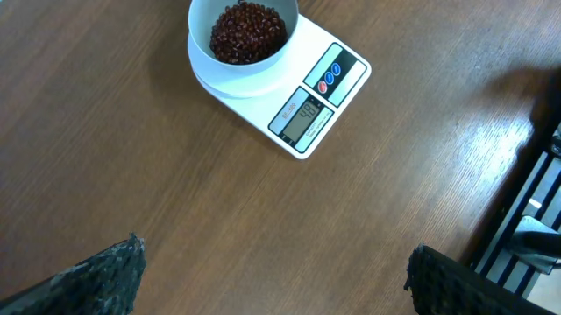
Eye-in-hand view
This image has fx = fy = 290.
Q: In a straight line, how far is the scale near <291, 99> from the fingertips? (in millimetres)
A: 281 millimetres.
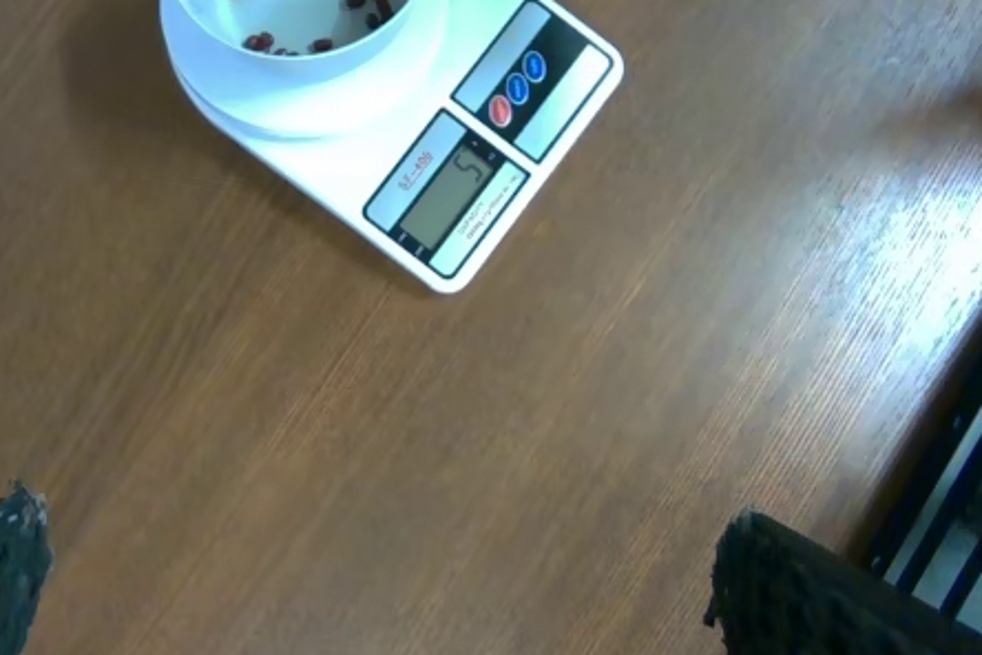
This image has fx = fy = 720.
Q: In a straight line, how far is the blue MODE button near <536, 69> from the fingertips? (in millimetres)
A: 310 millimetres.
